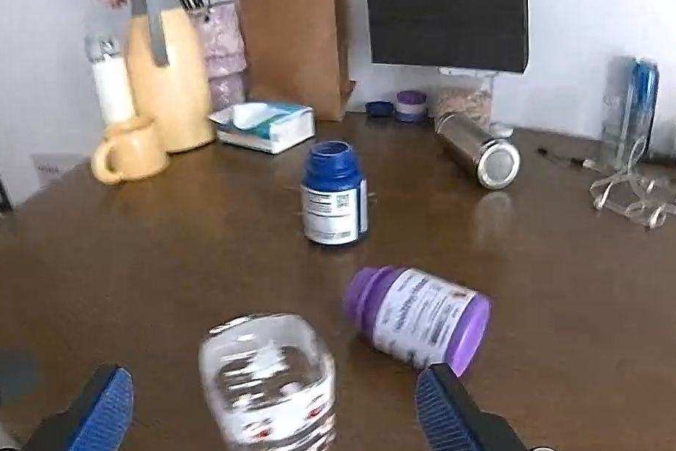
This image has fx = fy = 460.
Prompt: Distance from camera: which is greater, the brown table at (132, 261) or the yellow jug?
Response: The yellow jug.

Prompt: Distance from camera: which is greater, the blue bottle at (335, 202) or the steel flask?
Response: The steel flask.

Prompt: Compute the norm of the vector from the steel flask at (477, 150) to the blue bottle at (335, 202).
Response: 23.4 centimetres.

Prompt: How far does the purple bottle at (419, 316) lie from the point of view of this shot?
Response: 29.0 centimetres.

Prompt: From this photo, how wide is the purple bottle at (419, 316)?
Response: 6.4 centimetres.

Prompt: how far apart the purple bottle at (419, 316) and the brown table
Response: 32.6 centimetres.

